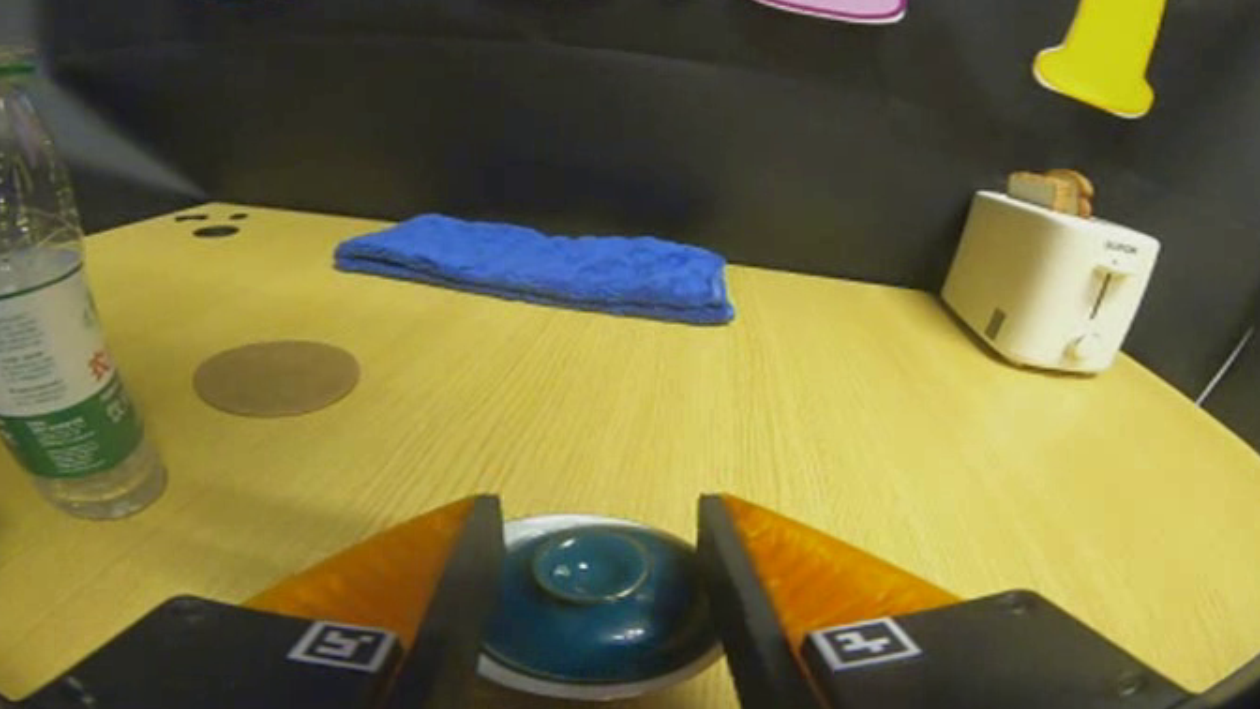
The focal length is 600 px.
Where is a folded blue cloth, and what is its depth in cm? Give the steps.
Location: (539, 267)
Edges: (345, 241), (727, 288)
Apparent size = sqrt((727 - 345)^2 + (288 - 241)^2) = 385 px
Physical size ≈ 36.7 cm
Depth = focal length * physical size / apparent size = 600 * 36.7 / 385 = 57.2 cm
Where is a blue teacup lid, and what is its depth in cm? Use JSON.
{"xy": [595, 591], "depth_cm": 12.2}
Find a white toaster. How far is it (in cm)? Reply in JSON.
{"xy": [1050, 280], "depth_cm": 42.8}
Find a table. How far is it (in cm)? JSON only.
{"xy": [857, 443], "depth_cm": 32.5}
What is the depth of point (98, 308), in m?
0.370
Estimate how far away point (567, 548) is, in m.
0.134
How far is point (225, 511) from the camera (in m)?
0.208
